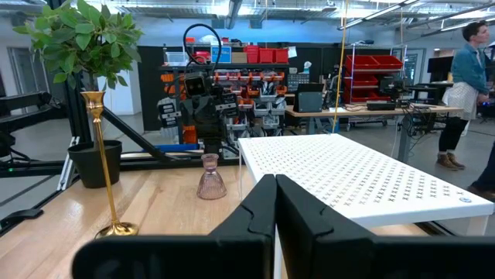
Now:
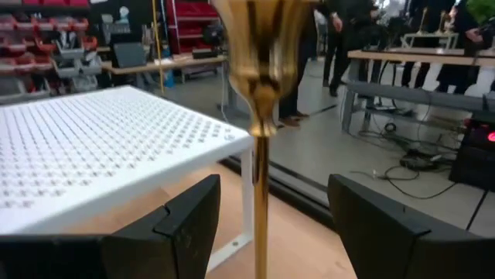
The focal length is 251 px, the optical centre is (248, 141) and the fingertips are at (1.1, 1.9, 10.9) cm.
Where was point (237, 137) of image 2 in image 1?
[474, 201]
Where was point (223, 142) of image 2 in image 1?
[458, 203]
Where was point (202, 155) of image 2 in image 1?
[441, 210]
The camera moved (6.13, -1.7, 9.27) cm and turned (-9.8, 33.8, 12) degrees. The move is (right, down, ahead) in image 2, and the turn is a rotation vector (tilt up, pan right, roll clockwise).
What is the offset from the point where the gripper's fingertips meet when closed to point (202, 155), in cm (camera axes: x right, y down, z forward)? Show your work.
Match in image 1: (441, 210)
Lens distortion: small
Corrected for the turn = (441, 210) rotated by (9.8, -33.8, -12) degrees = (267, 137)
Parallax in x = 267 - 202 = 65 px
Pixels from centre = 267 - 248 = 19 px
Depth = (focal length × move right - pixels from centre × move ahead) / parallax = (251 × 6.13 - 19 × 9.27) / 65 = (1538.63 - 176.13) / 65 = 1362.5 / 65 = 21.0 cm
Right of the camera = (x - centre x) × depth / focal length = (202 - 248) × 21.0 / 251 = -3.8 cm
Down from the camera = (y - centre y) × depth / focal length = (155 - 141) × 21.0 / 251 = 1.2 cm
From the fingertips = (right, down, depth) - fingertips = (-3.8, 1.2, 21.0) - (1.1, 1.9, 10.9) = (-4.9, -0.7, 10.1) cm
Is that point where the fingertips would close? no
